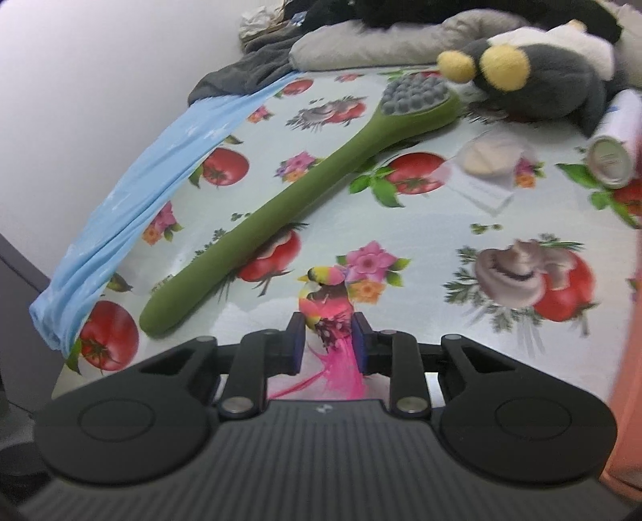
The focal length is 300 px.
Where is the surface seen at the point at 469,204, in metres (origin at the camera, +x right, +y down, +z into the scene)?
(0.129, -0.041, 0.244)

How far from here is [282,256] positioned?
27.4 cm

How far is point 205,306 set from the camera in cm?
26.2

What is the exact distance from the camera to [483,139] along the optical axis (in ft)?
0.87

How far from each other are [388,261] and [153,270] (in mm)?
242

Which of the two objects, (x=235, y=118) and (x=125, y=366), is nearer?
(x=125, y=366)

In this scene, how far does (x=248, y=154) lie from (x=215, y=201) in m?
0.10

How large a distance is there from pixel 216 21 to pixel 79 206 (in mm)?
1276

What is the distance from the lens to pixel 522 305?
0.17 meters

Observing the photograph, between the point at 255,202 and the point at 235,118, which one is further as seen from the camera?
the point at 235,118

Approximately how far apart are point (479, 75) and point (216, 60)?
1646 mm

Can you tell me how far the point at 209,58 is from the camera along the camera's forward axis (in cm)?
135.3

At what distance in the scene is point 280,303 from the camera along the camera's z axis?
241mm

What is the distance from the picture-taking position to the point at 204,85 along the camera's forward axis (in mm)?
780

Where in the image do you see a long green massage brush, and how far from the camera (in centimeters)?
(281, 212), 28.4 centimeters

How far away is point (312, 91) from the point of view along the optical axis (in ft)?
1.62

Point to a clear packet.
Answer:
(487,160)

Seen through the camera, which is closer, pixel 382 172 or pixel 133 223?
pixel 382 172

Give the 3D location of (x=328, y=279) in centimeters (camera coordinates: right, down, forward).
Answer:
(0.2, 1.7, 16.9)

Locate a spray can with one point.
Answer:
(612, 156)
